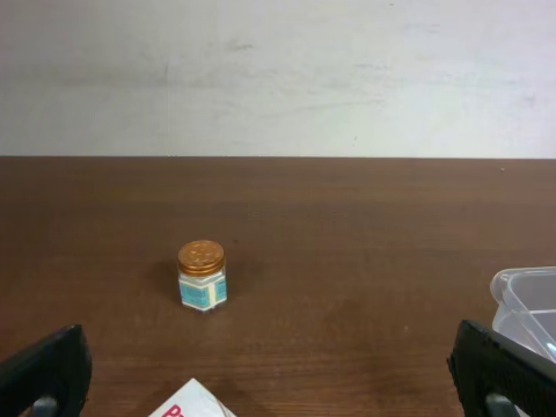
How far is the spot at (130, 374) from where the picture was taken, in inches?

10.7 in

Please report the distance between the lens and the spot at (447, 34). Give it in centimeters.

53.3 cm

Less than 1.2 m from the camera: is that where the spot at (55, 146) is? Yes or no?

yes

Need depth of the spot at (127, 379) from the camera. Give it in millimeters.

268 mm

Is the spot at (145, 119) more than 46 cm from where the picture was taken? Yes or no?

yes

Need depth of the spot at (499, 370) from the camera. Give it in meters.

0.076 m

